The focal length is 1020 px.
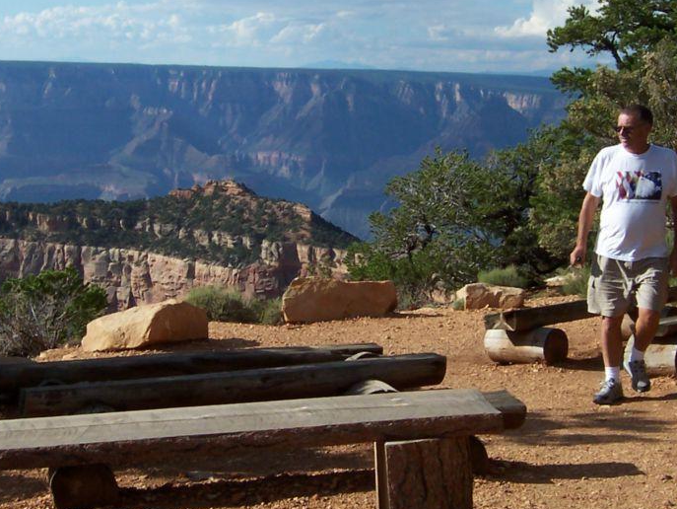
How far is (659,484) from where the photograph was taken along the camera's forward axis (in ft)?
15.9

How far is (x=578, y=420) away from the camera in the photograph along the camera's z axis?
250 inches

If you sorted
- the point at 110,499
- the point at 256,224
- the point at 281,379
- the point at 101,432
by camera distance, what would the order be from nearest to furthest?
the point at 101,432
the point at 110,499
the point at 281,379
the point at 256,224

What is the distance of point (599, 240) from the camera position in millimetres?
6574

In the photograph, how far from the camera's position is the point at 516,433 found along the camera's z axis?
240 inches

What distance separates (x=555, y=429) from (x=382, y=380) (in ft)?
3.50

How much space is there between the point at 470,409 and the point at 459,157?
727 inches

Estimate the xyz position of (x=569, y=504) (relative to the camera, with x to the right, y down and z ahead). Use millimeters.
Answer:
(1005, 1092, 4555)

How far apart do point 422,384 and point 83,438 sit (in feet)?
9.31

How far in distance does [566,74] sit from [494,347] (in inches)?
380

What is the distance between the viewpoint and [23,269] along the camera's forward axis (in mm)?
47642

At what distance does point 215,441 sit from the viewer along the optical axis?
3.85 meters

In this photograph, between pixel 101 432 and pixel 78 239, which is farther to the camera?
pixel 78 239

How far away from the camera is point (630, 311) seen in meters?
7.67

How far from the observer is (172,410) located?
422 cm

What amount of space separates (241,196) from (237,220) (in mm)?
2453

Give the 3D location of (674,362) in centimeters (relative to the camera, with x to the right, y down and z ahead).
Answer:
(237, 76, 738)

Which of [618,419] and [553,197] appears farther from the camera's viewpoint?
[553,197]

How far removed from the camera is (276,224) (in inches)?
1586

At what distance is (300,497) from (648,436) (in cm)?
217

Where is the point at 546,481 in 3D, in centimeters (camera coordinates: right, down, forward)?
(99, 108, 497)

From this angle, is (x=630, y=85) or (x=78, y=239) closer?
(x=630, y=85)

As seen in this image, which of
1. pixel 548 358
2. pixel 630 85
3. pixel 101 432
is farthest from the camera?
pixel 630 85
